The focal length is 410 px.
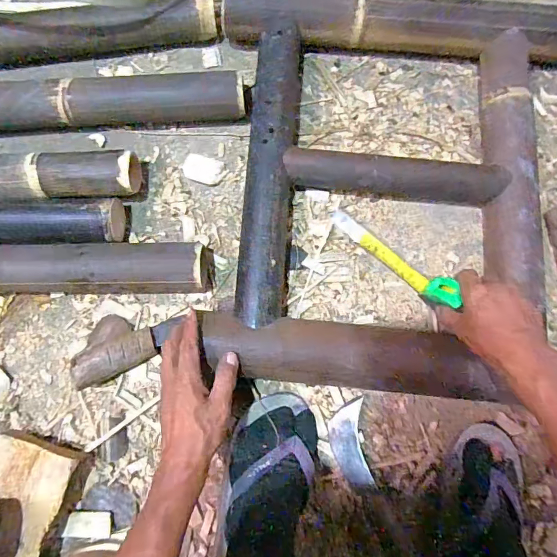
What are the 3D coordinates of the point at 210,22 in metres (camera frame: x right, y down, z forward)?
(-0.105, -0.393, 0.592)

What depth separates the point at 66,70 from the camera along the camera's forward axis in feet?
2.03

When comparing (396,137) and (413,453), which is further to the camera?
(396,137)

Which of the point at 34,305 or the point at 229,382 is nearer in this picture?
the point at 229,382

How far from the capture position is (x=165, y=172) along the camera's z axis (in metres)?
0.61

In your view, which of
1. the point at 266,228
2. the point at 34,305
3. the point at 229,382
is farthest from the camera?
the point at 34,305

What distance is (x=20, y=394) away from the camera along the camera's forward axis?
566 millimetres

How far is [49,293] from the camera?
587mm

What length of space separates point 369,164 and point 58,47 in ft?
1.76

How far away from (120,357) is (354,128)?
1.583 feet

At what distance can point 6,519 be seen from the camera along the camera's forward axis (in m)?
0.49

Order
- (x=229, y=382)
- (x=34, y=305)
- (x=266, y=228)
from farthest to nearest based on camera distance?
(x=34, y=305) > (x=266, y=228) > (x=229, y=382)

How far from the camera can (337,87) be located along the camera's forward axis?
0.64 m

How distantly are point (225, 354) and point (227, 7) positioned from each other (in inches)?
19.51

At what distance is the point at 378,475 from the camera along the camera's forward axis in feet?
1.84

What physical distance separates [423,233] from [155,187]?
0.41m

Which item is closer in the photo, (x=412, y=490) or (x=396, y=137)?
(x=412, y=490)

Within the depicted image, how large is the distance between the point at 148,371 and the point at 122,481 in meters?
0.14

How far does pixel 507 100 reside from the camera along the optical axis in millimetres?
570

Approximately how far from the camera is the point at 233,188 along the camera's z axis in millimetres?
615

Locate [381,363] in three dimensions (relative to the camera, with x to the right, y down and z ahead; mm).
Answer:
(132, 108, 538)

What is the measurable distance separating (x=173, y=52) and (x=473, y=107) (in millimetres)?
487

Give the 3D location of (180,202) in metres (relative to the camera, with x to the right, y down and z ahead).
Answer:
(-0.149, -0.118, 0.608)
